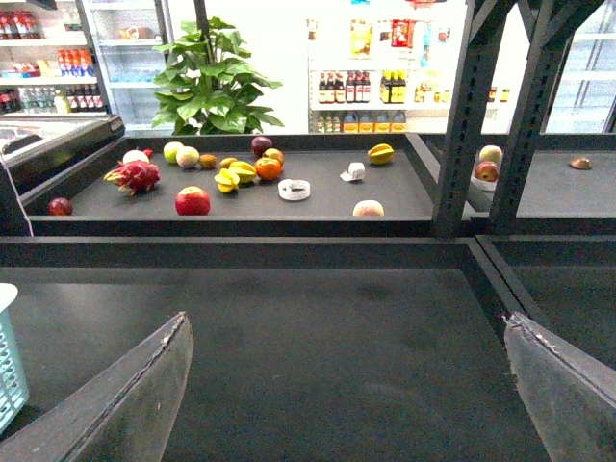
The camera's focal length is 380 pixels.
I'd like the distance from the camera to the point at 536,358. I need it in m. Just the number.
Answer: 0.086
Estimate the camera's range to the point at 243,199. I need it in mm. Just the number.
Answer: 1193
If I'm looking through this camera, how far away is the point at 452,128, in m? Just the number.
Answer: 0.726
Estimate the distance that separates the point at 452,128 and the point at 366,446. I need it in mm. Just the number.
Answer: 567
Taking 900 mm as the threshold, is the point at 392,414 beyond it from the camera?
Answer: No.
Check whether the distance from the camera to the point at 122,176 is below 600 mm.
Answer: No.
